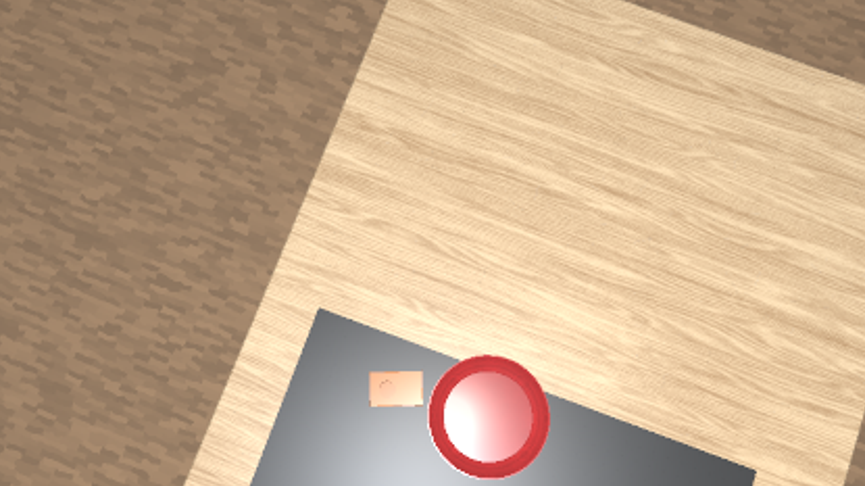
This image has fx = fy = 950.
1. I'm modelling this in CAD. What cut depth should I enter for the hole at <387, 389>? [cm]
1.4 cm
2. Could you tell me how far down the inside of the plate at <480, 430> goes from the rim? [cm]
0.9 cm
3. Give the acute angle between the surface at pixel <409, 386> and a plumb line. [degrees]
90°
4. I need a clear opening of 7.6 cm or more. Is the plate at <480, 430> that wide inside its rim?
Yes
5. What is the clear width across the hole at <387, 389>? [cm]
2.0 cm
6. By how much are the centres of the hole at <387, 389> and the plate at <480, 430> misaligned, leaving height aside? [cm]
12.3 cm
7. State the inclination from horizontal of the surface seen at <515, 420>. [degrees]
0°
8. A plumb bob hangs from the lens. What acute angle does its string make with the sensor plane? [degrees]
79°
